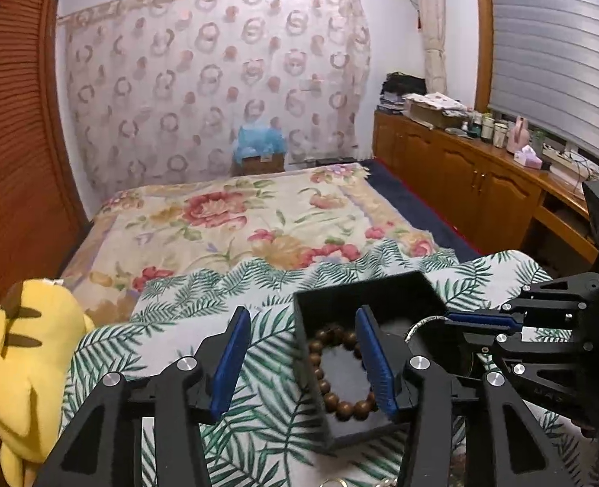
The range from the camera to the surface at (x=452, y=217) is 1450 millimeters.
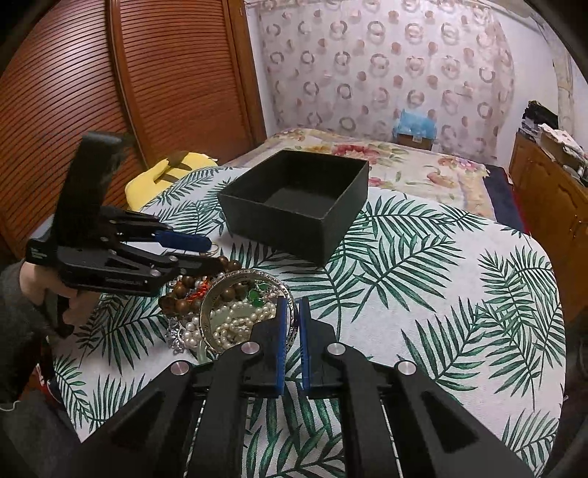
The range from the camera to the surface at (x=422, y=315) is 160 millimeters.
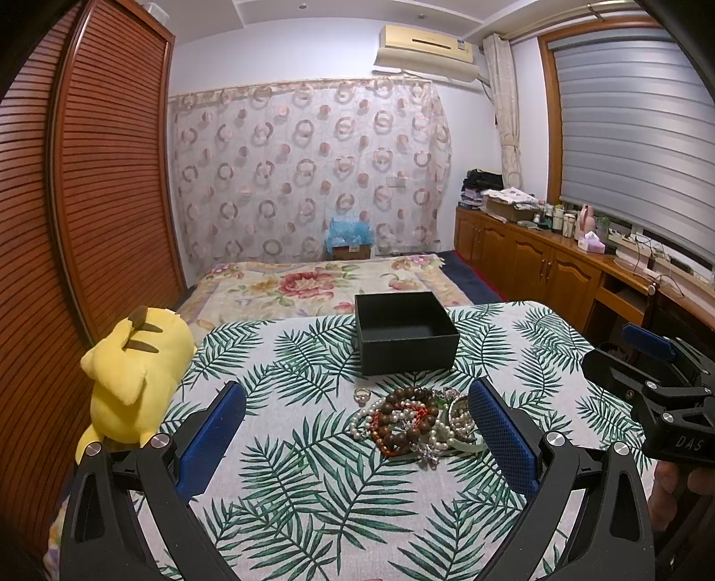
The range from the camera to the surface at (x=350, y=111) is 1851 millimeters.
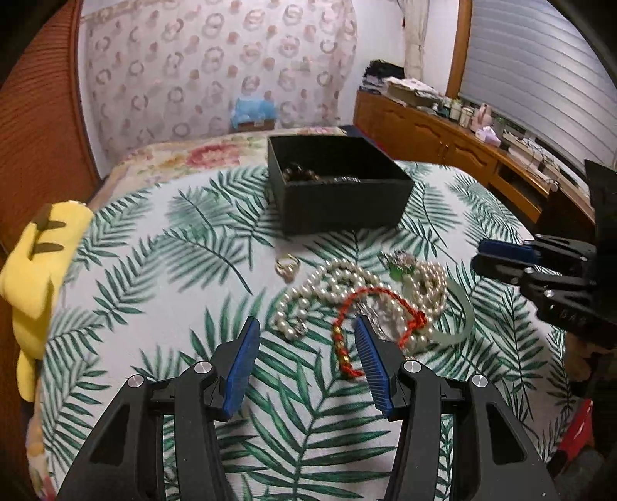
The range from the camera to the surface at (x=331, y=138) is 273 millimeters.
